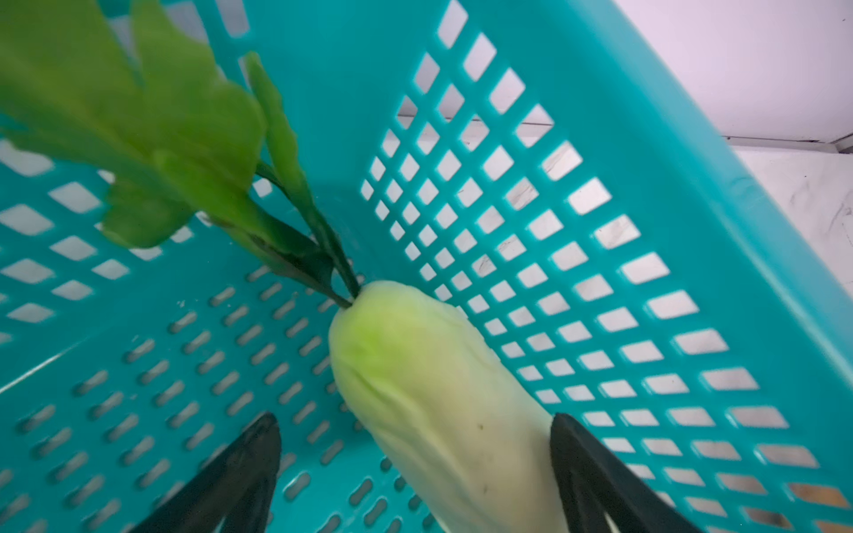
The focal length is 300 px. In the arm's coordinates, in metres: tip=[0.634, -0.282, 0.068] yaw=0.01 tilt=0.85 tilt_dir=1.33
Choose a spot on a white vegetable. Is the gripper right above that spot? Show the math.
White vegetable: pixel (460, 428)
Spot straight below the gripper: (416, 436)
Gap right in the image ≈ 0.009 m
Gap up in the image ≈ 0.003 m
Image right, in the arm's axes = (cos(yaw), sin(yaw)) = (cos(0.01), sin(0.01)) = (1.000, 0.010)
Image up, in the arm's axes = (-sin(yaw), cos(yaw)) = (-0.010, 1.000)
Move = gap right × image right + gap up × image up = 0.009 × (1.000, 0.010) + 0.003 × (-0.010, 1.000) = (0.009, 0.003) m
New position = tip + move = (0.634, -0.282) + (0.009, 0.003) = (0.643, -0.279) m
Distance to move = √(0.009² + 0.003²) = 0.009 m
Lined up (within 0.02 m)? 0.009 < 0.02, so yes
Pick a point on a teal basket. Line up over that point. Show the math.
Teal basket: pixel (593, 291)
Spot straight below the gripper: (416, 436)
Gap right in the image ≈ 0.040 m
Gap up in the image ≈ 0.037 m
Image right, in the arm's axes = (cos(yaw), sin(yaw)) = (cos(0.01), sin(0.01)) = (1.000, 0.010)
Image up, in the arm's axes = (-sin(yaw), cos(yaw)) = (-0.010, 1.000)
Move = gap right × image right + gap up × image up = 0.040 × (1.000, 0.010) + 0.037 × (-0.010, 1.000) = (0.040, 0.037) m
New position = tip + move = (0.634, -0.282) + (0.040, 0.037) = (0.674, -0.245) m
Distance to move = √(0.040² + 0.037²) = 0.054 m
Already lined up (within 0.02 m)? 0.054 ≥ 0.02, so no
